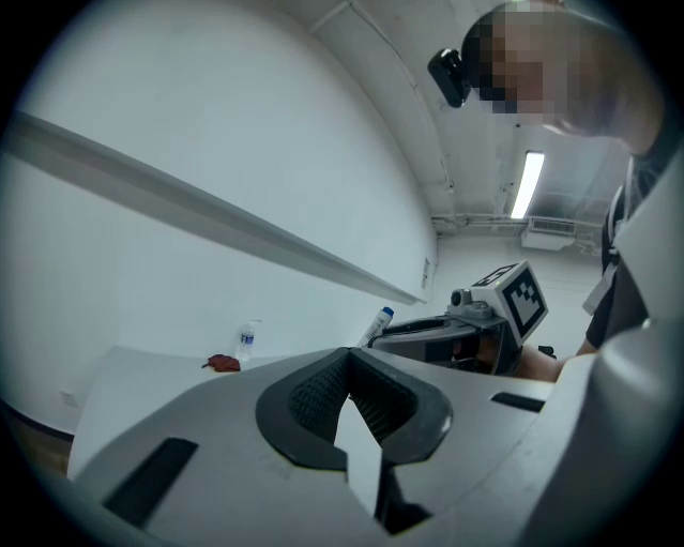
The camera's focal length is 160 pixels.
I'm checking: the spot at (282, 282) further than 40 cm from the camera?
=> Yes.
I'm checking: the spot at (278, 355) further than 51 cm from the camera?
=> Yes.
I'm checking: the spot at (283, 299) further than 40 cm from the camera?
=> Yes.
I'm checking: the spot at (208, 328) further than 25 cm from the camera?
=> Yes.
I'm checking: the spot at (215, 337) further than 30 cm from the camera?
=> Yes.
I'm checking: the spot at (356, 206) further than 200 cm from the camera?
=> No.
